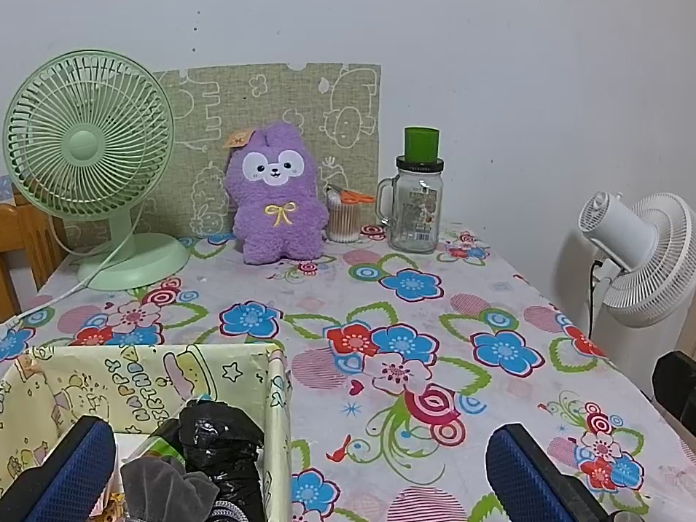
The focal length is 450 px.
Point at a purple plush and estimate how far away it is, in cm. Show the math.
Location: (270, 178)
Endpoints: (235, 201), (316, 186)
Size in the image = sqrt((316 - 235)**2 + (201 - 186)**2) = 82 px
Real size ~ 12.1 cm
Distance = focal length * real size / size in the image = 450 * 12.1 / 82 = 66.4 cm
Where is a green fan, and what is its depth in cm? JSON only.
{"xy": [88, 133], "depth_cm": 44.5}
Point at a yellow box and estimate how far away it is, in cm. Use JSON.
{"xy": [137, 386], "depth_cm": 30.3}
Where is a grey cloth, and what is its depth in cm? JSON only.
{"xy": [169, 498], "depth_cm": 20.9}
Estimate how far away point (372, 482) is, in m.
0.306
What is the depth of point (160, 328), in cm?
50.1
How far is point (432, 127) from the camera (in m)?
0.723
